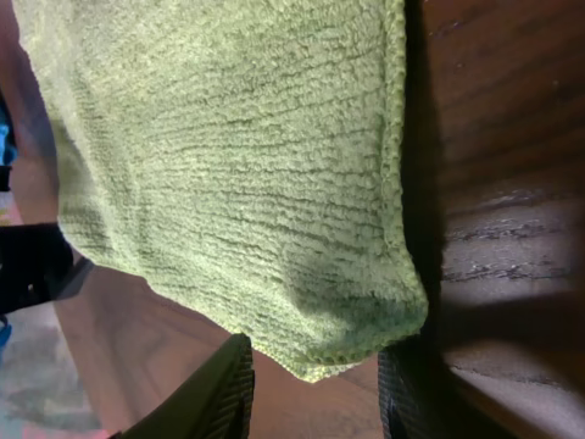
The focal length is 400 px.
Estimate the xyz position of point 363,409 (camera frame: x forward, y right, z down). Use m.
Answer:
(0.107, 0.020, 0.052)

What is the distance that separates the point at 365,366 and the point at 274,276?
1.31 inches

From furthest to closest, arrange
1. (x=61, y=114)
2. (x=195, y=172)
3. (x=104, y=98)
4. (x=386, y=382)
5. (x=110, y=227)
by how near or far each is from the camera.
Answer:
(x=61, y=114) > (x=110, y=227) > (x=104, y=98) > (x=195, y=172) > (x=386, y=382)

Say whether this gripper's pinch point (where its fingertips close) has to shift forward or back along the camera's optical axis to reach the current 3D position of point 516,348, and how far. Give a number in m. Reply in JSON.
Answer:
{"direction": "back", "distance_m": 0.028}

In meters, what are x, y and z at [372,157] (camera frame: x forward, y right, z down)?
(0.077, 0.016, -0.012)

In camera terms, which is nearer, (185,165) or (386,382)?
(386,382)

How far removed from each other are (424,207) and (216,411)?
51 mm

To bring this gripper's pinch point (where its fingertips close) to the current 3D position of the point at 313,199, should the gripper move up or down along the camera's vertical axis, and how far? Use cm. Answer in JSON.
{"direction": "up", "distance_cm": 3.9}

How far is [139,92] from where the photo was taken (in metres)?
0.150

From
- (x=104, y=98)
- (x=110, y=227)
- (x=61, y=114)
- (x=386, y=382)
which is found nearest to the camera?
(x=386, y=382)

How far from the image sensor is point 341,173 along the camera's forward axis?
0.083m

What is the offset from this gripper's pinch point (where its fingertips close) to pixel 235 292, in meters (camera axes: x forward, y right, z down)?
(0.038, -0.024, -0.010)

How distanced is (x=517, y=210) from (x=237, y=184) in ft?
0.245

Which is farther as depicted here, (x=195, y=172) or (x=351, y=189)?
(x=195, y=172)

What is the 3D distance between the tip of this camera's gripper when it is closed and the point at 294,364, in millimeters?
19

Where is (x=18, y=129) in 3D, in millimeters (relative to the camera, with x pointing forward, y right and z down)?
(493, -331, -109)

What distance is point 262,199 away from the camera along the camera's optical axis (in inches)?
4.14

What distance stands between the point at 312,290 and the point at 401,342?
0.079ft

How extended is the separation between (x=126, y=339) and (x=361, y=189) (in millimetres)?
315

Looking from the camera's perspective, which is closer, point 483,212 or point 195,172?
point 483,212

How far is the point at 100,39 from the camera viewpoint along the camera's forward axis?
0.159 m

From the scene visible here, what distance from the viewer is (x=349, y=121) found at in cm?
8.0

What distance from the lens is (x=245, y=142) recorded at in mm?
108

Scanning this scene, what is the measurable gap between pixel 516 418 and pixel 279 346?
2.57 inches

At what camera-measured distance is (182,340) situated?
0.212 metres

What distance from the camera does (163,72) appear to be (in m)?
0.133

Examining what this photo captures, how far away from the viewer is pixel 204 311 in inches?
6.15
